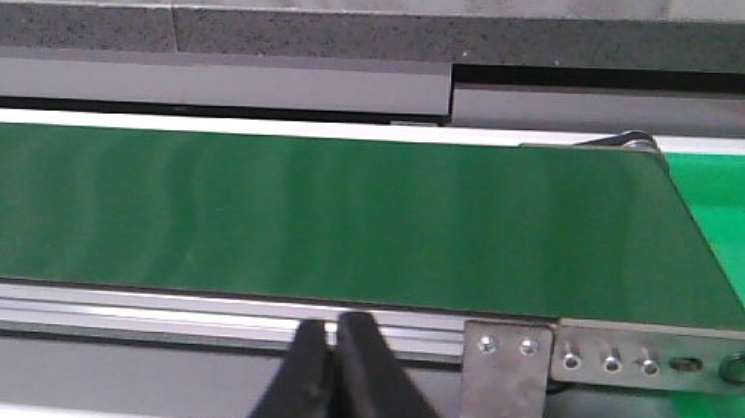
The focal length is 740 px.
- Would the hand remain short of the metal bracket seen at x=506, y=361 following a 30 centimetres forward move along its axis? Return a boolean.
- False
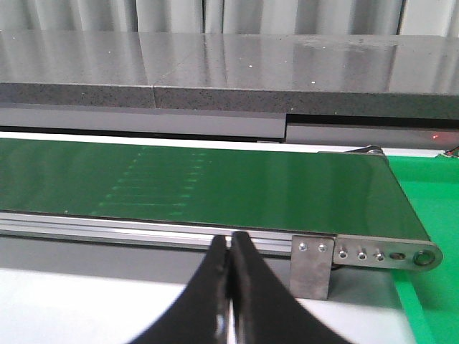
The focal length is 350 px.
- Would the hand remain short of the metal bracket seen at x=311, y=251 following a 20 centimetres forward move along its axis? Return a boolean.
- False
